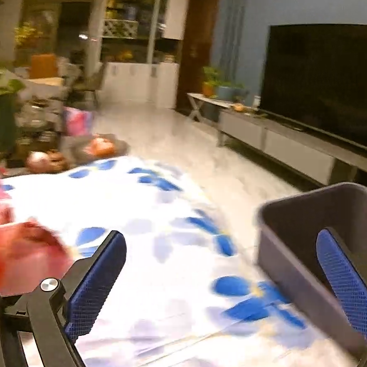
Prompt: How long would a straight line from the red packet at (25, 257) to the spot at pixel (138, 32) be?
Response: 16.7 ft.

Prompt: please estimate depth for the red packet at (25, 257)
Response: 0.6 ft.

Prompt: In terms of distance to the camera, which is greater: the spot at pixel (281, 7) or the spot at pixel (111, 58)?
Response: The spot at pixel (111, 58).

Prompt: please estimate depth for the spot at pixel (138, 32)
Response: 14.0 ft.

